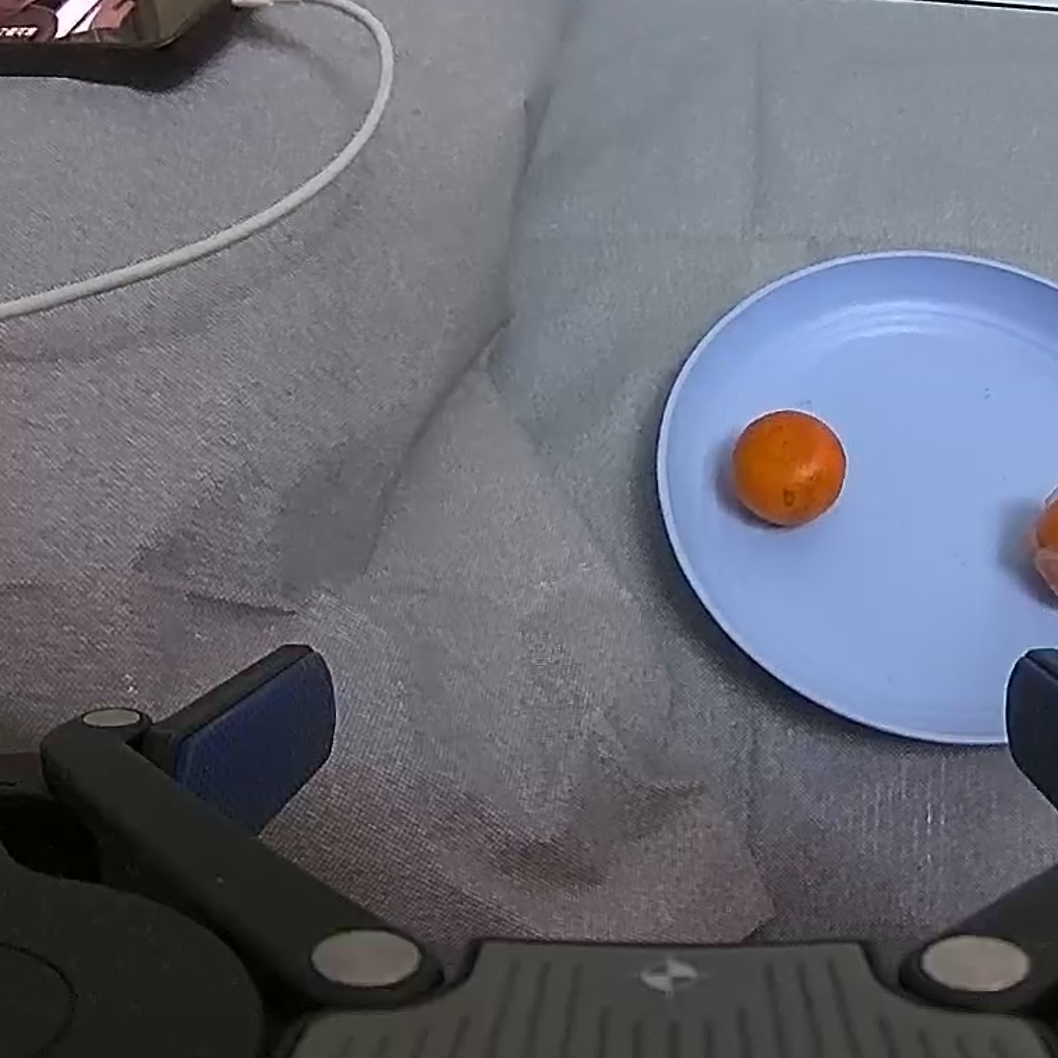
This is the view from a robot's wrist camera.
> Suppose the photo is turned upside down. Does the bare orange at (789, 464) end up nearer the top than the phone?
yes
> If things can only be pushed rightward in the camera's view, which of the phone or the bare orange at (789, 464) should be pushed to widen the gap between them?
the bare orange
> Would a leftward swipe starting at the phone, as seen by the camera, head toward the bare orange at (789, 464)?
no
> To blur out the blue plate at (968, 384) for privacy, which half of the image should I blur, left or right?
right
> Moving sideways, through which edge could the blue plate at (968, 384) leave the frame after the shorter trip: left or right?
right
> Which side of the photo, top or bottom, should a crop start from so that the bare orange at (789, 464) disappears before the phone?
bottom
